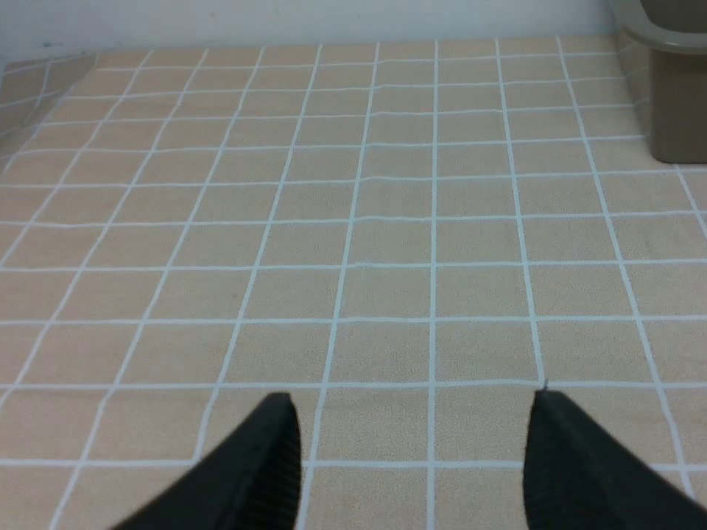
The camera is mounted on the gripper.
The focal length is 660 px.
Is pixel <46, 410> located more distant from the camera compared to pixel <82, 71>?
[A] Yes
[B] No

[B]

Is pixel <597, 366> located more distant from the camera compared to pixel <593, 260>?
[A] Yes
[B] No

[B]

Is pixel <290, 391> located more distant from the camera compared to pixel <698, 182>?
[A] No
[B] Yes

[A]

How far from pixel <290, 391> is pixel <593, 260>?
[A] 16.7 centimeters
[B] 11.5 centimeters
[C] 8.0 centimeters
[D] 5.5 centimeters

[A]

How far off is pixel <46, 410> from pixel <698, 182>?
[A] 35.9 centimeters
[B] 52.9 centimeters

[A]

